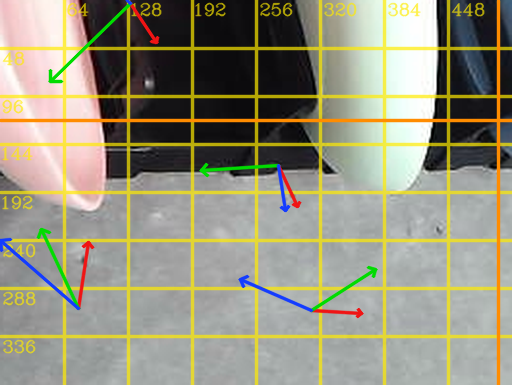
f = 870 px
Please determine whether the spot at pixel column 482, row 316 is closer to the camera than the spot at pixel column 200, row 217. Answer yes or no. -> No.
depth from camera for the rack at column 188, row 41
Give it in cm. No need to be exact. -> 42
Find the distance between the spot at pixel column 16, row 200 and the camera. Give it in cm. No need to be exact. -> 37
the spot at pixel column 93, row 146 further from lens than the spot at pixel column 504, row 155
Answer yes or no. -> No.
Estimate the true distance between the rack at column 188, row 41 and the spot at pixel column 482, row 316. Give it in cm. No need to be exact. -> 22
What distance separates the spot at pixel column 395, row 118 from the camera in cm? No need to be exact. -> 32
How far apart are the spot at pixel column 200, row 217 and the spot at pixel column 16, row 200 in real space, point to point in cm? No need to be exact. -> 9
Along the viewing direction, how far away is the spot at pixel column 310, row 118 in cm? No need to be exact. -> 39
